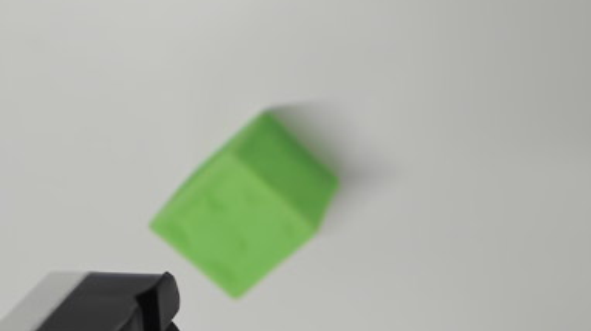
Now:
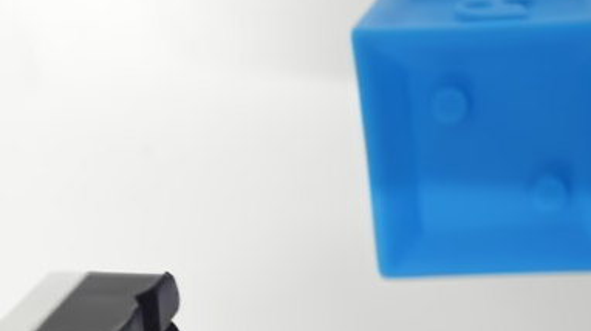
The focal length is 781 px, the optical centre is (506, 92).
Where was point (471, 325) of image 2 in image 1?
[365, 21]
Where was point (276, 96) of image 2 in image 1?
out of view
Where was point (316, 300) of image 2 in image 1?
[273, 20]
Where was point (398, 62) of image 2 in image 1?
out of view
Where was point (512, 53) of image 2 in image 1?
out of view
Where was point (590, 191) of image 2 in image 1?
out of view
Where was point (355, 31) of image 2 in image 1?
out of view
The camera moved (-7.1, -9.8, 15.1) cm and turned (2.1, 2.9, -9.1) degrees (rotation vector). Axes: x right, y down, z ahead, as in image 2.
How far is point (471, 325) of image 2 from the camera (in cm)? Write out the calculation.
In image 1: (365, 21)
Lens distortion: small
With the camera's turn undone = (365, 21) rotated by (-2.1, -2.9, 9.1) degrees = (335, 24)
Parallax in y = 24 - 325 = -301 px
Pixels from centre = 24 - 92 = -68 px
Depth = (focal length · move down - pixels from centre · move ahead) / parallax = (781 · (-9.8) - (-68) · 15.1) / (-301) = (-7653.8 - (-1026.8)) / (-301) = -6627 / (-301) = 22.0 cm
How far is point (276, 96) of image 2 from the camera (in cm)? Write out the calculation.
In image 1: out of view, so can't triangulate
Estimated depth ≈ 20.2 cm
